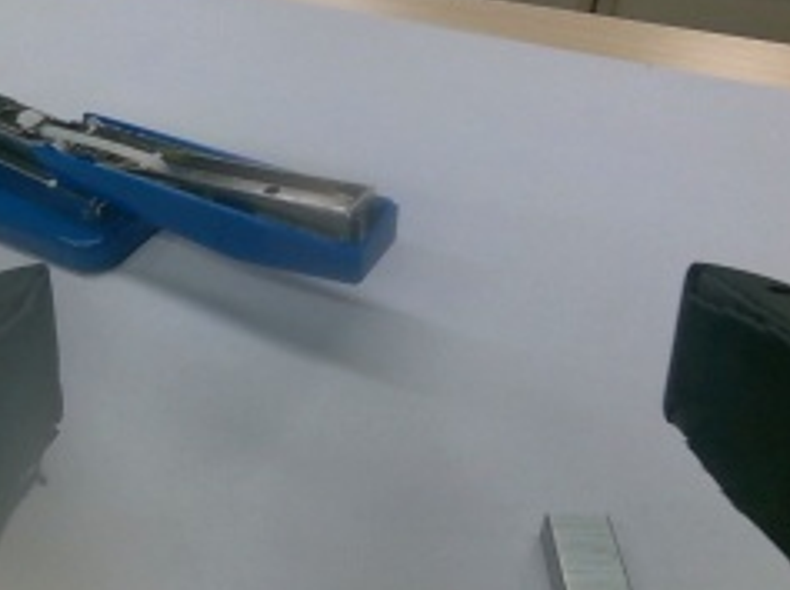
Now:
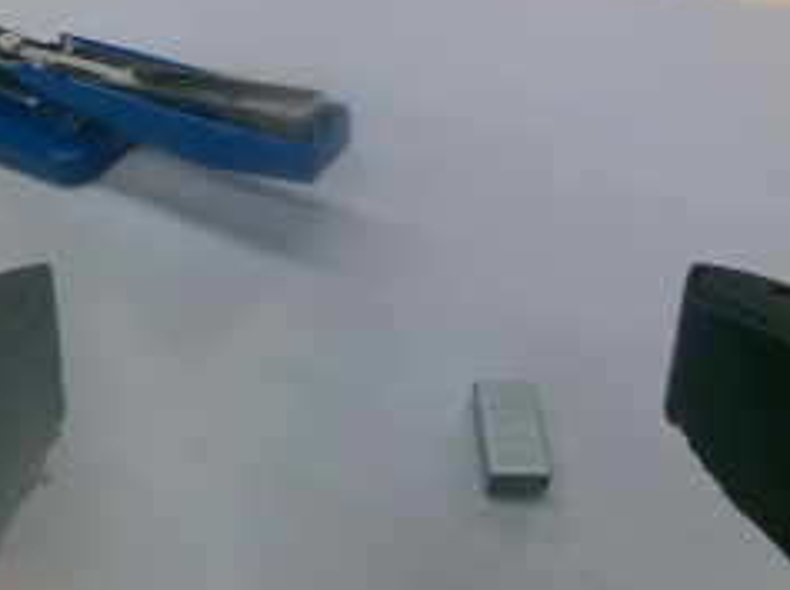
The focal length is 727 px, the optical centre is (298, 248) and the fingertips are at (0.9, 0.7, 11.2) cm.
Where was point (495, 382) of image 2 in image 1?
[569, 517]
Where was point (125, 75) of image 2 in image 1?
[153, 159]
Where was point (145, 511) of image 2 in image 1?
out of view
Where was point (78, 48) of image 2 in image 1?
[102, 128]
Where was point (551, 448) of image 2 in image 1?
out of view
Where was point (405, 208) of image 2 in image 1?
[452, 309]
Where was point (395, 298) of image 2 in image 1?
[449, 412]
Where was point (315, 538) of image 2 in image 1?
out of view
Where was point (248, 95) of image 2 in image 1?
[288, 186]
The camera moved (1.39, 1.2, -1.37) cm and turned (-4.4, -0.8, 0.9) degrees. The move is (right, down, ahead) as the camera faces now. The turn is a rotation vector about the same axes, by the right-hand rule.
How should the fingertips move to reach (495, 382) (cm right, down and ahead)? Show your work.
In image 1: (569, 517)
Lens distortion: small
Corrected for the turn = (569, 517) rotated by (4.4, 0.8, -0.9) degrees = (577, 452)
Shift in x = 577 - 495 = 82 px
Pixels from centre = 577 - 298 = 279 px
Depth = (focal length × move right - pixels from centre × move ahead) / shift = (727 × 1.39 - 279 × (-1.37)) / 82 = (1010.53 - (-382.23)) / 82 = 1392.76 / 82 = 17.0 cm
Right of the camera = (x - centre x) × depth / focal length = (495 - 298) × 17.0 / 727 = 4.6 cm
Down from the camera = (y - centre y) × depth / focal length = (382 - 248) × 17.0 / 727 = 3.1 cm
Offset = (right, down, depth) - fingertips = (4.6, 3.1, 17.0) - (0.9, 0.7, 11.2) = (3.7, 2.4, 5.8) cm
Between the fingers? no
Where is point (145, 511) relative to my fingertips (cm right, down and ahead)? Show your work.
In image 1: out of view, so can't triangulate
Depth ≈ 15.5 cm
Right of the camera = (x - centre x) × depth / focal length = (145 - 298) × 15.5 / 727 = -3.3 cm
Down from the camera = (y - centre y) × depth / focal length = (511 - 248) × 15.5 / 727 = 5.6 cm
Offset = (right, down, depth) - fingertips = (-3.3, 5.6, 15.5) - (0.9, 0.7, 11.2) = (-4.2, 4.9, 4.3) cm
Between the fingers? no
